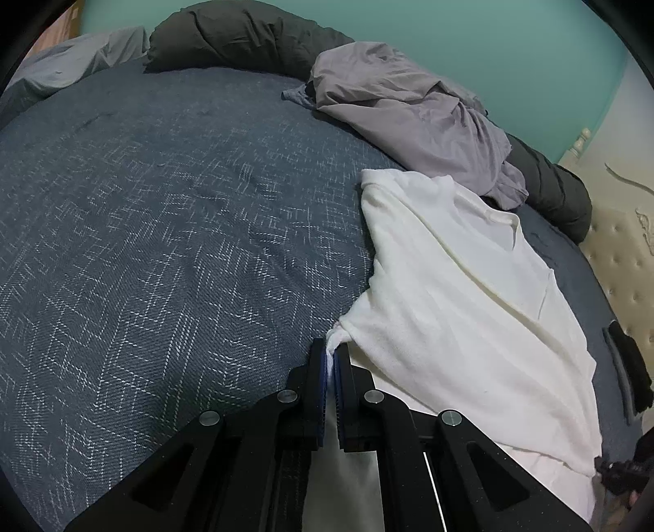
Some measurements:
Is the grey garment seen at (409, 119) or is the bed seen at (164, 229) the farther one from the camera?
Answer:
The grey garment is further.
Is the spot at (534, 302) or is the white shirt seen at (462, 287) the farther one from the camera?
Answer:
The spot at (534, 302) is further.
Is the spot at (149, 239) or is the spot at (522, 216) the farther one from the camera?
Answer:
The spot at (522, 216) is further.
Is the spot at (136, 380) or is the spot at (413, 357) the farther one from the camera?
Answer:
The spot at (413, 357) is further.
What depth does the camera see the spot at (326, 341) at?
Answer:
It's about 0.119m away.
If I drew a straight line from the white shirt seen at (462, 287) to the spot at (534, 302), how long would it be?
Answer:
Approximately 0.181m.
